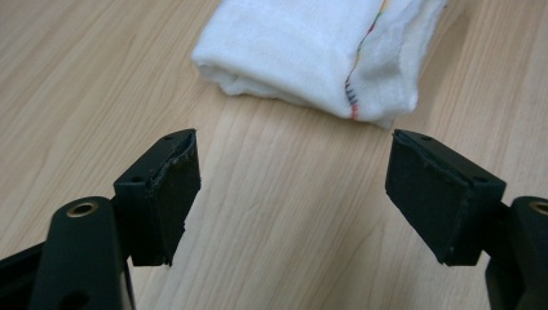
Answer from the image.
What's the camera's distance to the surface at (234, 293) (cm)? about 14.1 centimetres
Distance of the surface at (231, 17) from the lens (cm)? about 16.9 centimetres
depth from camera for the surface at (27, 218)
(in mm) about 186 millimetres
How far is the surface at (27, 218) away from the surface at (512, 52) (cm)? about 31.9 centimetres
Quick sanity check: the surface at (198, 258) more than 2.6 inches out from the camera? yes
